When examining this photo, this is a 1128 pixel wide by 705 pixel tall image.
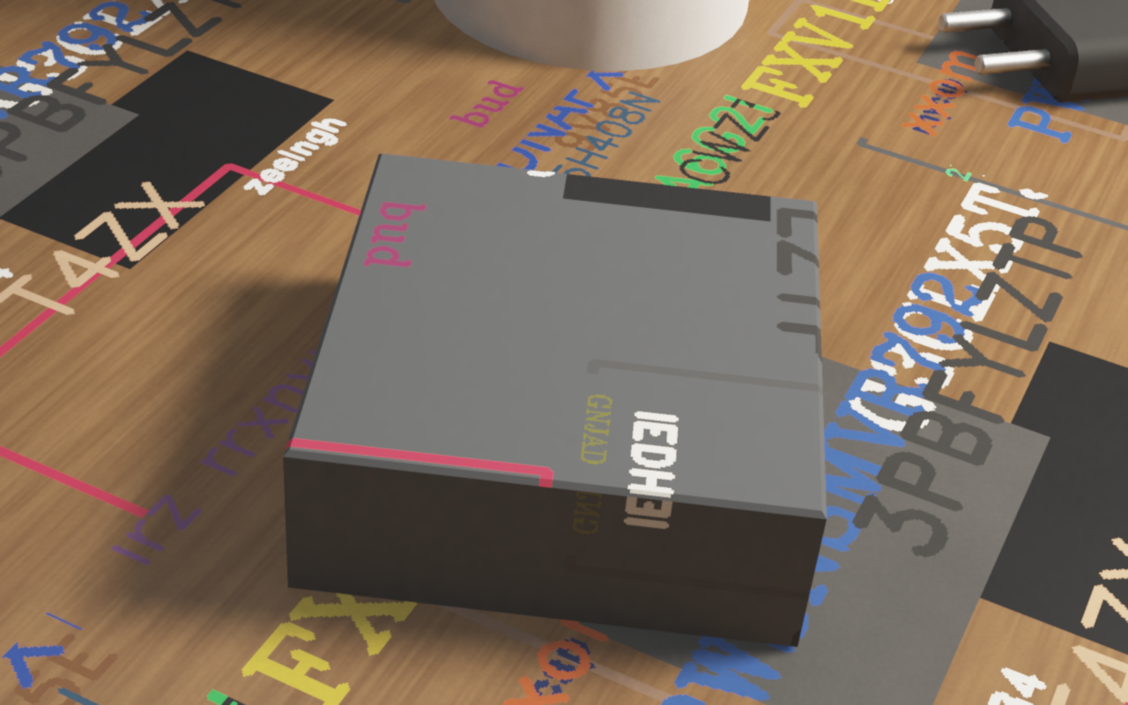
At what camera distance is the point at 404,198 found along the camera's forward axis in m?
0.310

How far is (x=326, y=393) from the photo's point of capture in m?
0.269

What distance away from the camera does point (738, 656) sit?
27.3cm

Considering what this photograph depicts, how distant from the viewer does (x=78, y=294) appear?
12.96 inches

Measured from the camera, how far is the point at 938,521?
29.9 cm

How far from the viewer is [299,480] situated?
0.262 meters

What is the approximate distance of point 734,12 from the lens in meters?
0.416

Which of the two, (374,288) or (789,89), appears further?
(789,89)

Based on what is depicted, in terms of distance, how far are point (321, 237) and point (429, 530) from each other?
0.099 m

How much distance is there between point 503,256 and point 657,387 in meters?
0.040

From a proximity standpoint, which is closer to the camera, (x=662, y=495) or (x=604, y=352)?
(x=662, y=495)

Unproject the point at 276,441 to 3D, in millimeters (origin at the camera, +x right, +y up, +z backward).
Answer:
(-48, -15, -303)

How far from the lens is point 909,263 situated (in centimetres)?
35.5

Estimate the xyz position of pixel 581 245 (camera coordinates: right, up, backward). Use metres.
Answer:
(0.003, 0.018, -0.303)

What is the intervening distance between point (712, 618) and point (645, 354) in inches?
1.65

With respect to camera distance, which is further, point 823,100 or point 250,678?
point 823,100

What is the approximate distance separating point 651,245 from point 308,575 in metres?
0.080
